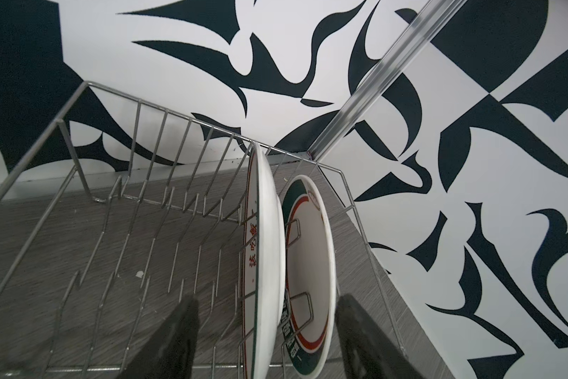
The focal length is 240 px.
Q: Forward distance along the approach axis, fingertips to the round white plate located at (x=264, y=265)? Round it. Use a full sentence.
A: Ignoring sideways offset, the round white plate located at (x=264, y=265) is ahead of the fingertips along the gripper's axis by 4 cm.
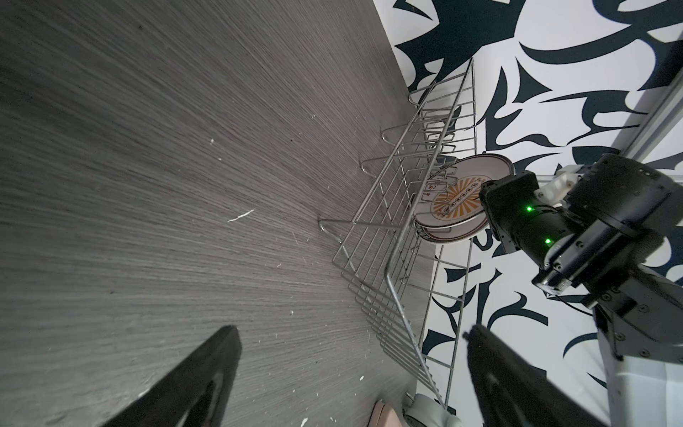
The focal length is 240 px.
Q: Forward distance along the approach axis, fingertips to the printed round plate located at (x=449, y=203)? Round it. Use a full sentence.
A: Ignoring sideways offset, the printed round plate located at (x=449, y=203) is ahead of the fingertips along the gripper's axis by 36 cm.
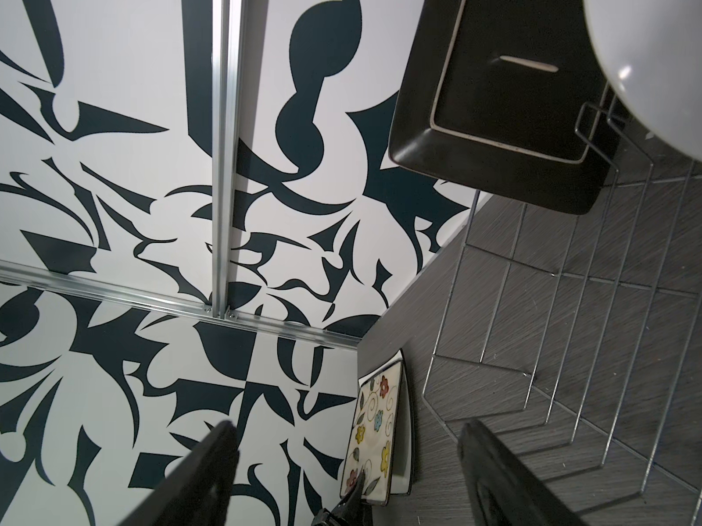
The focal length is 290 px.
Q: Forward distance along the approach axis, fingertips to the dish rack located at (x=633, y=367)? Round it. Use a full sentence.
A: Ignoring sideways offset, the dish rack is ahead of the fingertips along the gripper's axis by 12 cm.
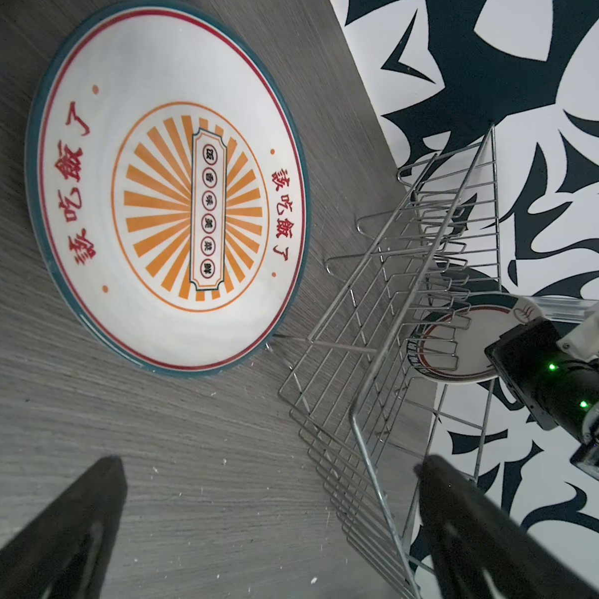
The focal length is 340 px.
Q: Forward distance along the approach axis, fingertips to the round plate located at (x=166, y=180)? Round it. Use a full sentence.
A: Ignoring sideways offset, the round plate located at (x=166, y=180) is ahead of the fingertips along the gripper's axis by 15 cm.
